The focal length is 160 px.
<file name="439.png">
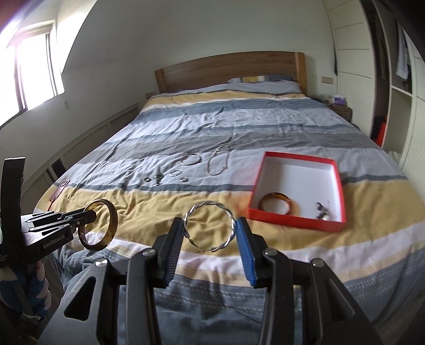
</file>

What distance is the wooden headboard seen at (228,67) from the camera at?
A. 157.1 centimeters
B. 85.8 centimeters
A.
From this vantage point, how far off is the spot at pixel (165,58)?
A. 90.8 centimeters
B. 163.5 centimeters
B.
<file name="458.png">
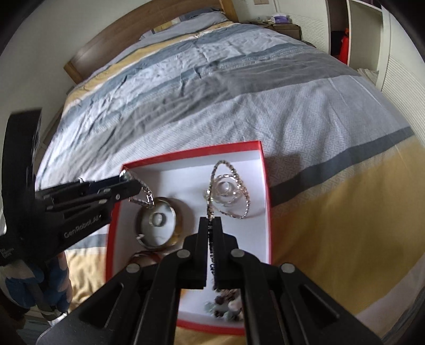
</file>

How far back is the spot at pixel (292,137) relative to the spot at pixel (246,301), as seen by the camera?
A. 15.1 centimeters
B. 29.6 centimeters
A.
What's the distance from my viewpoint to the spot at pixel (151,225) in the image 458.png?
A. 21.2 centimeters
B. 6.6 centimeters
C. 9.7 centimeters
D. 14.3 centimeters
A.
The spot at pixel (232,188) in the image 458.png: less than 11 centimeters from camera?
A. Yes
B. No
B.
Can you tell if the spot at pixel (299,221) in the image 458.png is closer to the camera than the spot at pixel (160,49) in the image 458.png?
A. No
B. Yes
B.
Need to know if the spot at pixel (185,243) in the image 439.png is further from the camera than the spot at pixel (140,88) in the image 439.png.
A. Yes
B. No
B.
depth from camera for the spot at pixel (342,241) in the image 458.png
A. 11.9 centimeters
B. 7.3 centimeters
A.
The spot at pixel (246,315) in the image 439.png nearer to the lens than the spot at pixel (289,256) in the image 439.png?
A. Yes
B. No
A.
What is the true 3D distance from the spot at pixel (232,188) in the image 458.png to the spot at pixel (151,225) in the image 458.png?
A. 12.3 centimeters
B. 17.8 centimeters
A.
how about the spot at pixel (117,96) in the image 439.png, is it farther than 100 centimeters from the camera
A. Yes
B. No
A.
